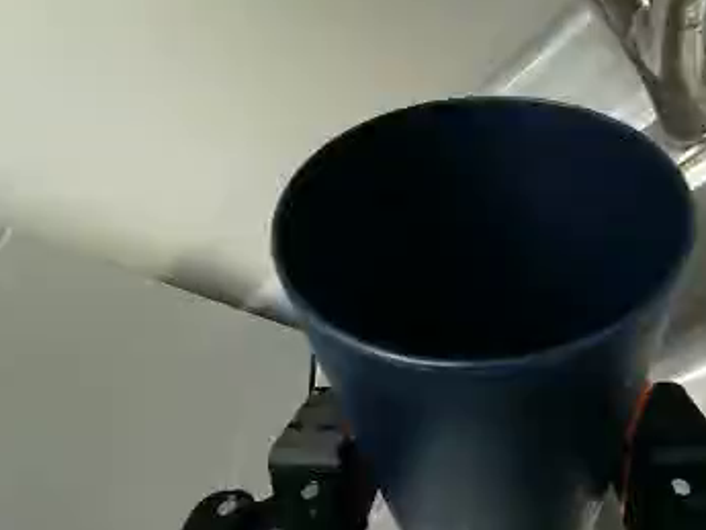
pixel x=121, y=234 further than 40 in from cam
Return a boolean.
False
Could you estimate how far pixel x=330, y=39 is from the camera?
0.422 m.
